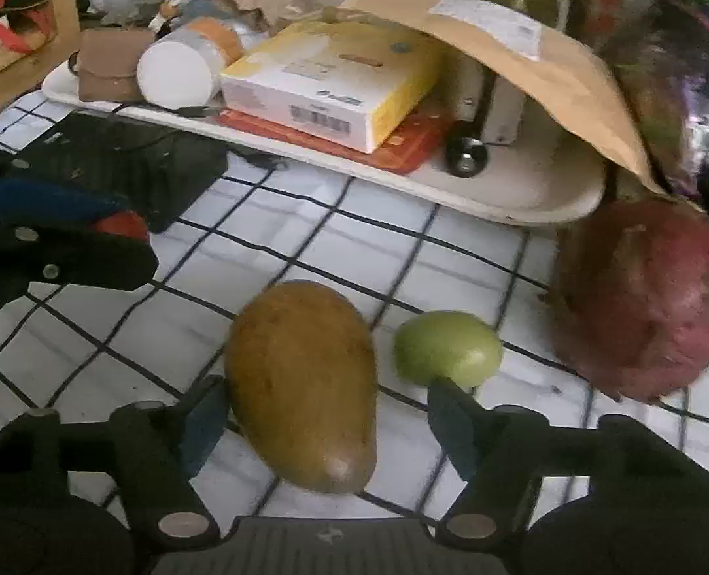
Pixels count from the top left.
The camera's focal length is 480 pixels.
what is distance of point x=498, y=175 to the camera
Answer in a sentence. Measured from the camera, point x=498, y=175 is 25.4 centimeters away.
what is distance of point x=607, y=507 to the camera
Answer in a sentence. Measured from the camera, point x=607, y=507 is 5.5 centimeters away.
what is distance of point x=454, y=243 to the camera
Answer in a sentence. Measured from the camera, point x=454, y=243 is 22.5 centimeters away.
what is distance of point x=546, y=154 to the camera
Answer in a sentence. Measured from the camera, point x=546, y=154 is 26.4 centimeters away.
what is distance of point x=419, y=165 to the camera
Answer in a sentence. Measured from the camera, point x=419, y=165 is 25.5 centimeters away.
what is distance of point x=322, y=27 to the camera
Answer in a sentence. Measured from the camera, point x=322, y=27 is 30.2 centimeters away.
